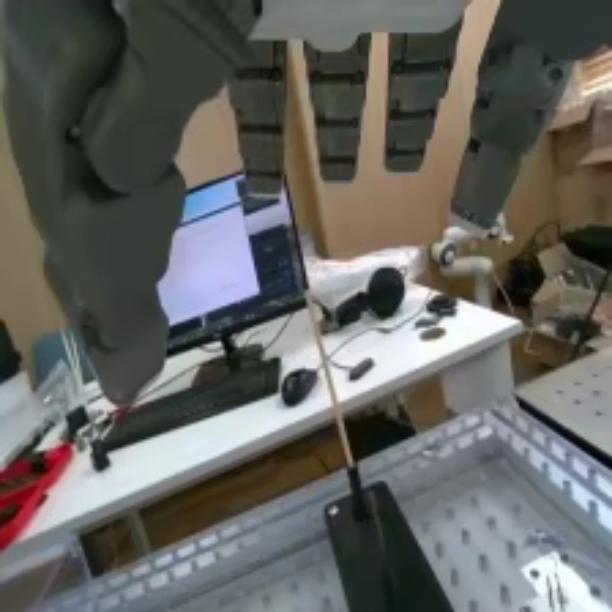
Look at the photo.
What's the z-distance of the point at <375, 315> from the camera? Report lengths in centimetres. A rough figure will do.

I'd estimate 106 centimetres.

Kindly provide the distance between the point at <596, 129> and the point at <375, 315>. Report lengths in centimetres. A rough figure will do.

It comes to 263 centimetres.

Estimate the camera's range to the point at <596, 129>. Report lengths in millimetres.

I'd say 2654 millimetres.

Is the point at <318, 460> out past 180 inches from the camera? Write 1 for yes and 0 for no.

0

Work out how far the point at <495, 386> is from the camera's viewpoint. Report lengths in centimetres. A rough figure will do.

79 centimetres.

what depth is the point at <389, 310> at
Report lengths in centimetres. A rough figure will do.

The depth is 103 centimetres.

